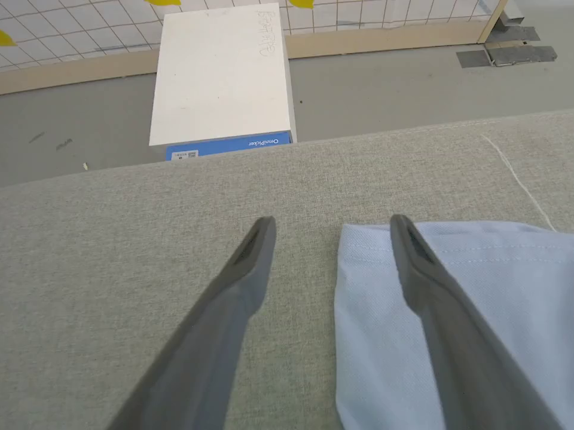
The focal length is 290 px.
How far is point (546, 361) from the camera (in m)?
0.142
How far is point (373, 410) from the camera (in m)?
0.136
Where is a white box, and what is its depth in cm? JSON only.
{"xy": [221, 112], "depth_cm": 47.0}
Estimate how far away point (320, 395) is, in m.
0.140
